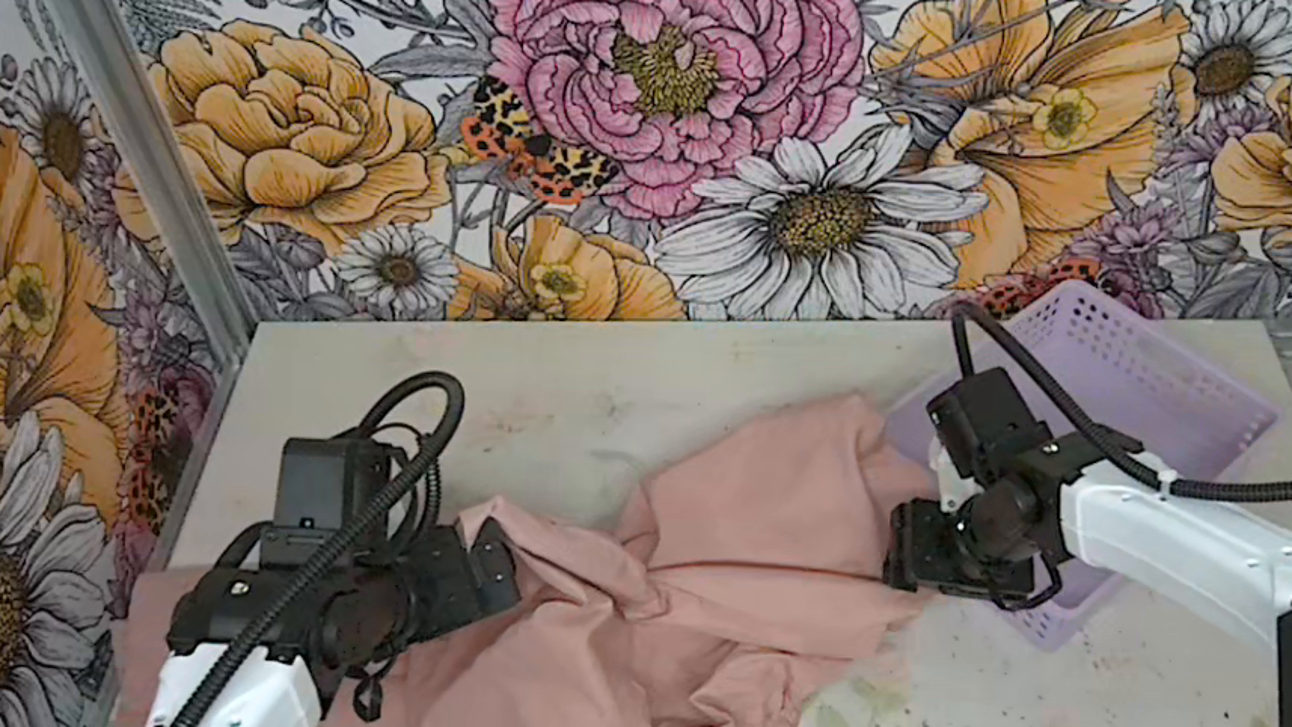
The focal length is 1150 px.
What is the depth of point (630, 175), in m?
1.124
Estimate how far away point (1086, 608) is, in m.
0.927
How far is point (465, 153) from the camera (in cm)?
110.6
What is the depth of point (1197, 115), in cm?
108.0
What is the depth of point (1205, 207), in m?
1.169
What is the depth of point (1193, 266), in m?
1.228
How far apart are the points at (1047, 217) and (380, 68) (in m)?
0.663
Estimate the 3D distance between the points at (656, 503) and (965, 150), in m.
0.456
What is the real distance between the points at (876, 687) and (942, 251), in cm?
48.1
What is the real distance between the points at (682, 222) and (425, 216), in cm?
26.0
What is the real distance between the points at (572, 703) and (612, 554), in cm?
11.7
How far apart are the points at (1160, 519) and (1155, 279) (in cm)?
68.6
